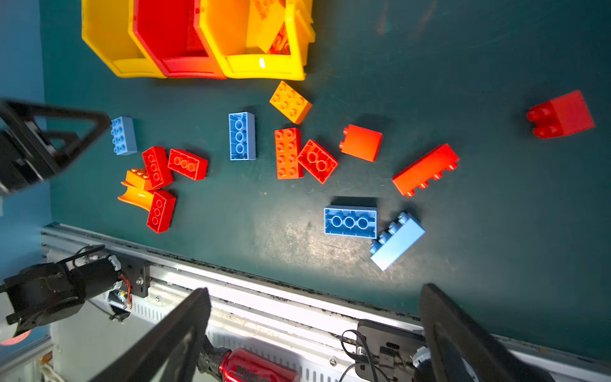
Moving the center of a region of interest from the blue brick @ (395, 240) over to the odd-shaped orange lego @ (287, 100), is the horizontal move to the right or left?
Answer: left
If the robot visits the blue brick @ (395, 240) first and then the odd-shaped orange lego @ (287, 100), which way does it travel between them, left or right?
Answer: left
